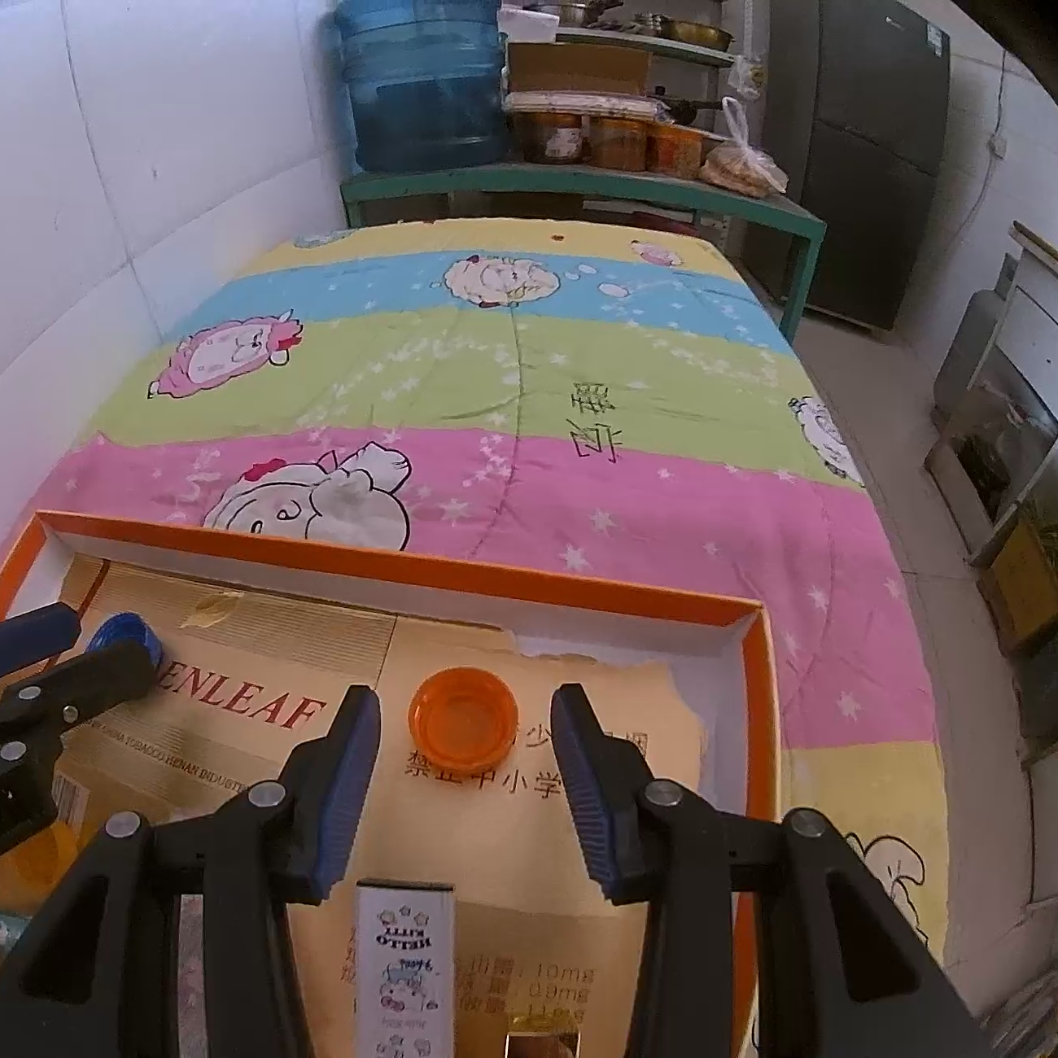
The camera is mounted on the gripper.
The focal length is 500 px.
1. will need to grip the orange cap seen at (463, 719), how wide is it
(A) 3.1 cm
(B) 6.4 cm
A
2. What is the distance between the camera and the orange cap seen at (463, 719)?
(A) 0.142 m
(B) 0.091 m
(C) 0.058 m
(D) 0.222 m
A
